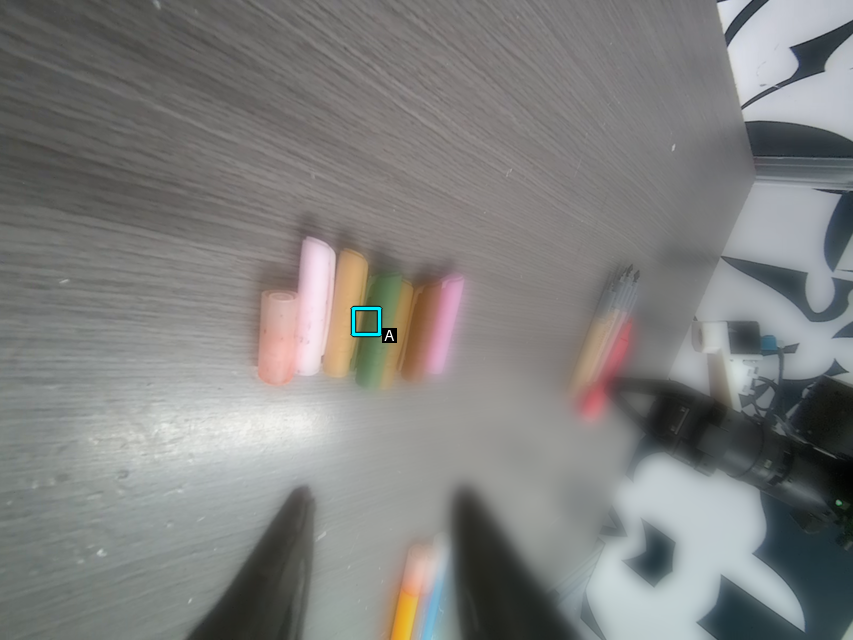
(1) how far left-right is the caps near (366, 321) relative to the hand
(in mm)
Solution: left 5
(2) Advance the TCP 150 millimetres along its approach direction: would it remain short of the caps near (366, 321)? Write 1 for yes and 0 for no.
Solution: 0
